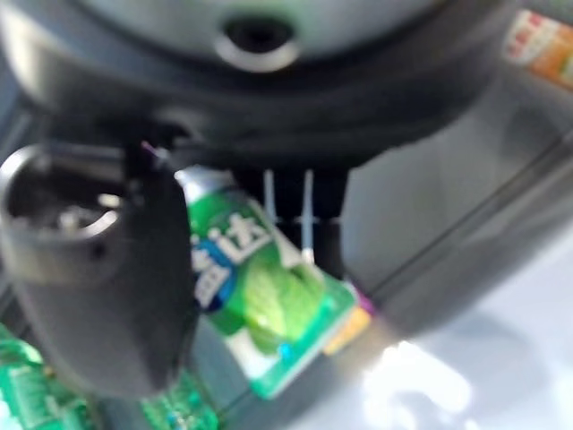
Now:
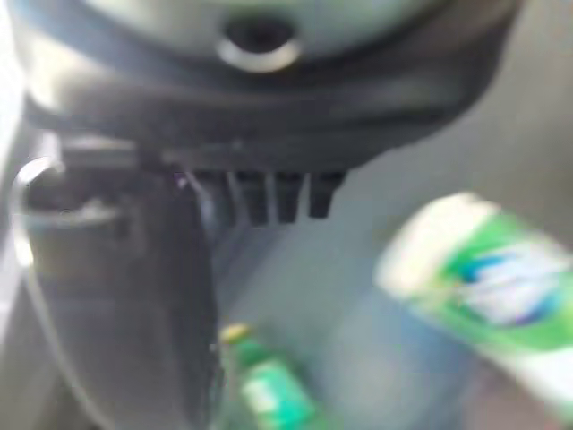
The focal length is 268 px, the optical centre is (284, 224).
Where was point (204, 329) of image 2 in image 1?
on the gripper
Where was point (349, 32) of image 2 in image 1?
on the gripper
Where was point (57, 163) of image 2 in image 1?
moved
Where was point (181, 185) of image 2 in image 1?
moved
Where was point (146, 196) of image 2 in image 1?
moved
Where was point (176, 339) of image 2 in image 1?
on the gripper
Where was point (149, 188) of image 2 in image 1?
moved
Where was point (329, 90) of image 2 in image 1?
on the gripper
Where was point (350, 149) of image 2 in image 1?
on the gripper
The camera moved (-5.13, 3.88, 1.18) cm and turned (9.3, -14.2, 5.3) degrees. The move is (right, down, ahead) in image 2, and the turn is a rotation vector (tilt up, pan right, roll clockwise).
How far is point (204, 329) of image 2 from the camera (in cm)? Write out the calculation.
Same point in image 1: it moves with the camera, so can't triangulate
Depth ≈ 8.0 cm
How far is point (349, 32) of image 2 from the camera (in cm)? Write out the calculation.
Same point in image 1: it moves with the camera, so can't triangulate
Depth ≈ 4.2 cm
